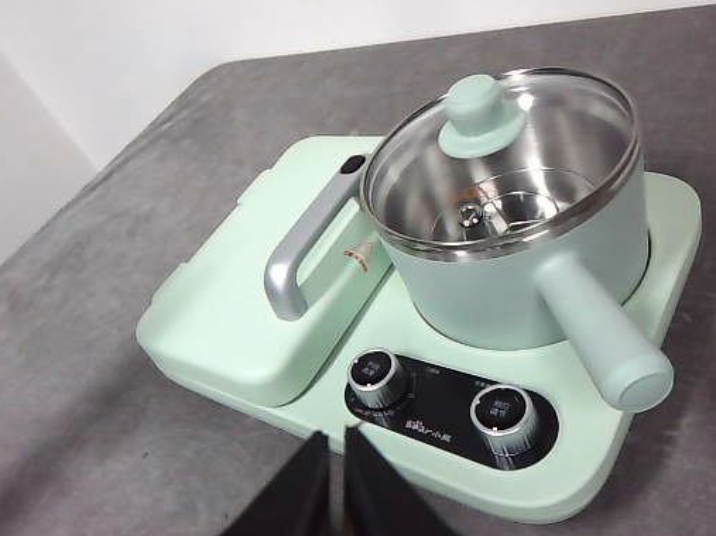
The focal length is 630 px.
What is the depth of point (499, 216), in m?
0.362
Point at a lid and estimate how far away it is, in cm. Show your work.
Position in the image: (509, 160)
Endpoints: (364, 179), (639, 149)
Size in pixels = sqrt((639 - 364)^2 + (179 - 149)^2) = 277 px
Real size ≈ 15.2 cm
Distance from the camera = focal length * real size / size in pixels = 630 * 15.2 / 277 = 34.6 cm
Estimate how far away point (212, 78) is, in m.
1.052
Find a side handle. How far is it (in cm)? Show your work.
Position in the image: (283, 292)
Endpoints: (275, 313), (333, 176)
Size in pixels = sqrt((333 - 275)^2 + (313 - 176)^2) = 149 px
Real size ≈ 10.8 cm
Distance from the camera = focal length * real size / size in pixels = 630 * 10.8 / 149 = 45.7 cm
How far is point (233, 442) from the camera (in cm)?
49.4
